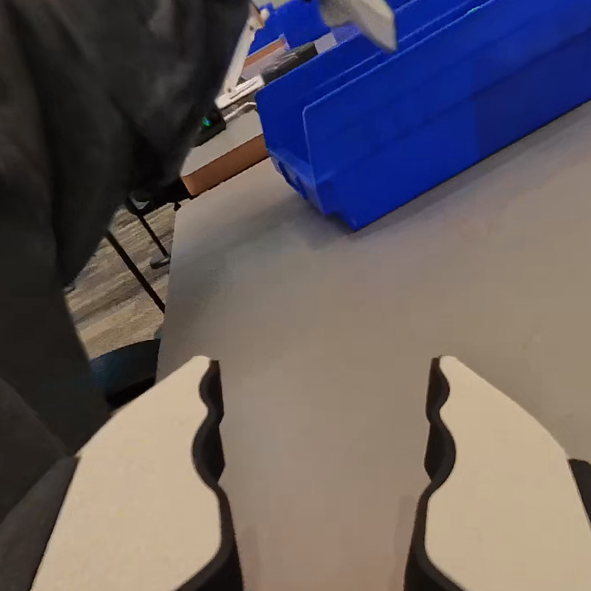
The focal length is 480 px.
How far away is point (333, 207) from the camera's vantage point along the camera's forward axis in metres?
0.410

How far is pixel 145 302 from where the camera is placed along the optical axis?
276.4 cm

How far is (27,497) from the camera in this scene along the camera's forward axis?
0.259 feet

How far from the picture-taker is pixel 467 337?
253 mm

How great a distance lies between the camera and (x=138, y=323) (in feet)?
8.403

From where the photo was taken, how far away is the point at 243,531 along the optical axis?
0.210 m

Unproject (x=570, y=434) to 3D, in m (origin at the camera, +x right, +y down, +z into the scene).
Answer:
(0.110, 0.056, 0.178)

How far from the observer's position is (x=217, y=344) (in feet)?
1.225

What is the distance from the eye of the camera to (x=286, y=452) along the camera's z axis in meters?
0.241

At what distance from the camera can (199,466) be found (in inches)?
3.42
